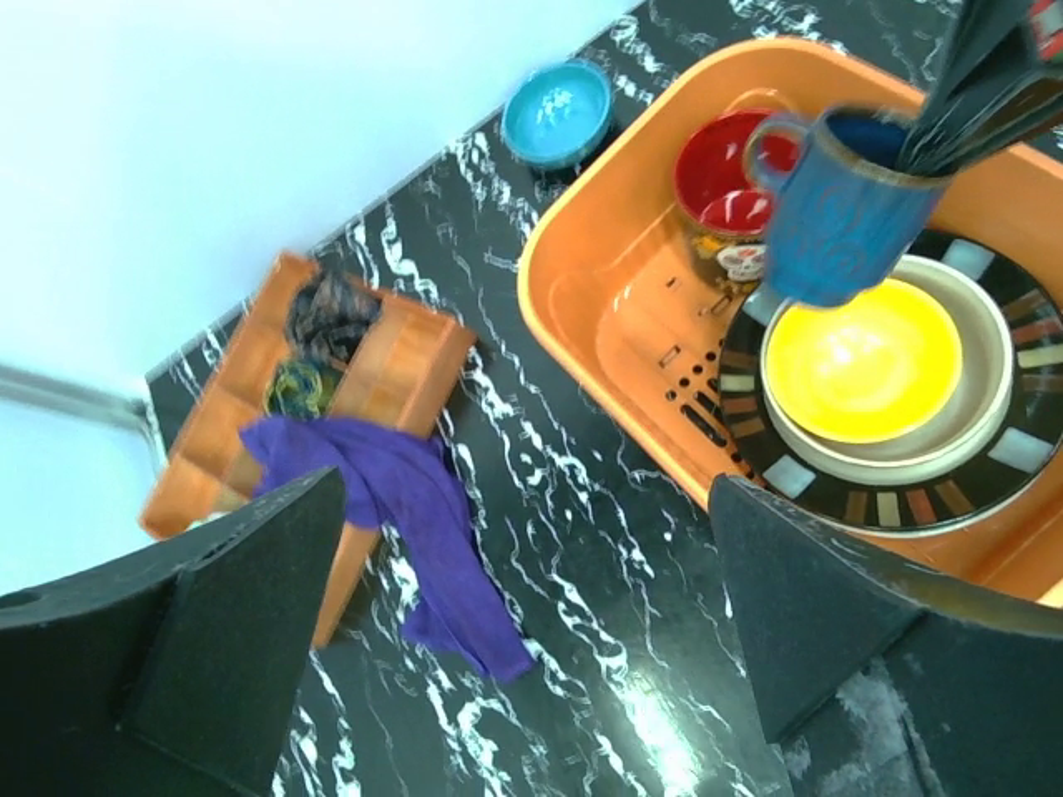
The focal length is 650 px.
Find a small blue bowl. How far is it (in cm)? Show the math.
Position in the image: (558, 115)
Edges: (519, 156), (603, 72)
Span in pixels = sqrt((603 - 519)^2 + (156 - 72)^2) = 119 px
Real span ≈ 11.8 cm
Depth = focal length * real span / span in pixels = 650 * 11.8 / 119 = 64.5 cm
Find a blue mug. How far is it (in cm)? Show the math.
Position in the image: (847, 216)
Edges: (836, 108), (867, 288)
Span in pixels = sqrt((867 - 836)^2 + (288 - 108)^2) = 183 px
Real span ≈ 8.4 cm
Depth = focal length * real span / span in pixels = 650 * 8.4 / 183 = 29.8 cm
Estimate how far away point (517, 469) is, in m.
0.617
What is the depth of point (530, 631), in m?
0.571
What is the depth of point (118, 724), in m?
0.070
